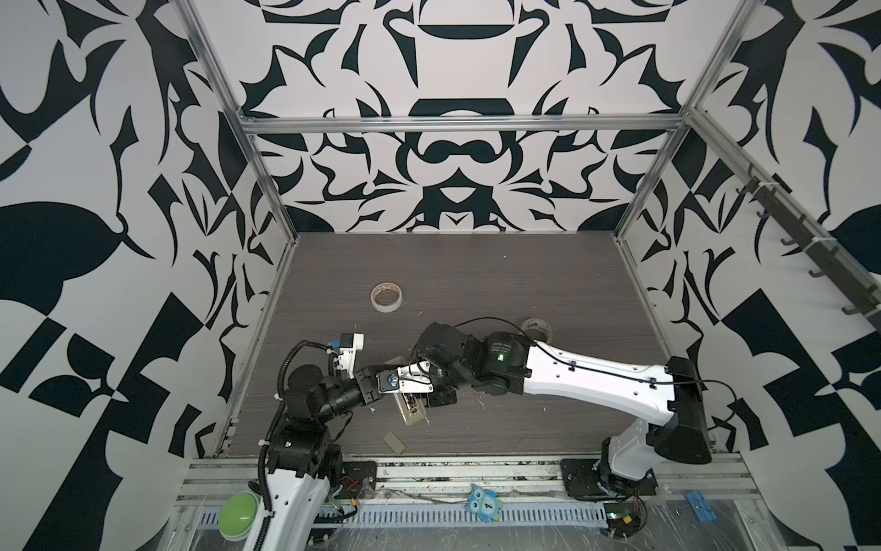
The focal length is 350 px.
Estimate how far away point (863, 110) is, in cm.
55.7
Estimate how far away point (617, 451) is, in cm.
62.3
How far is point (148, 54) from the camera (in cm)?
67.1
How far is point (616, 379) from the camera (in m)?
0.446
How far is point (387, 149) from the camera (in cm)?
102.7
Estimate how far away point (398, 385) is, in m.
0.562
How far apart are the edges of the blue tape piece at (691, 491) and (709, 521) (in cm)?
5.4
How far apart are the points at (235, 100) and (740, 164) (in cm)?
120.5
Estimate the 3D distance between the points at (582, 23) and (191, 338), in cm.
113.0
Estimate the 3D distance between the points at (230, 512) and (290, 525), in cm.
29.0
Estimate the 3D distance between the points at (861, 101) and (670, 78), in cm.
39.2
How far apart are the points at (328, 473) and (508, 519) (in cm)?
38.0
